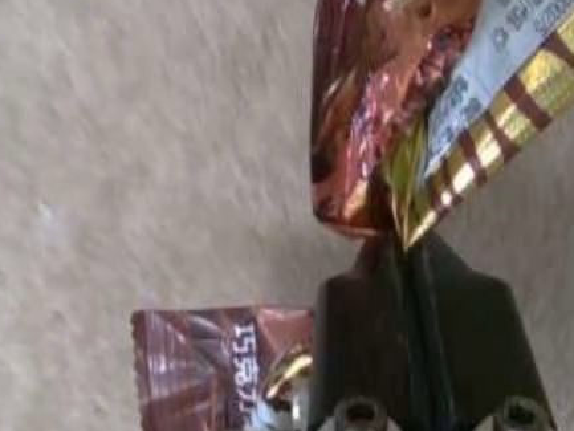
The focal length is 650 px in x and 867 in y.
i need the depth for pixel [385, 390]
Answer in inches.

4.0 in.

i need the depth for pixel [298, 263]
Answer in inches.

7.3 in.

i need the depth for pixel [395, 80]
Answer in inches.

4.8 in.

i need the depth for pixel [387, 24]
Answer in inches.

4.8 in.

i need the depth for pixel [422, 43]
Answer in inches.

4.7 in.

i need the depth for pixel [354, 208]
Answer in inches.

5.1 in.

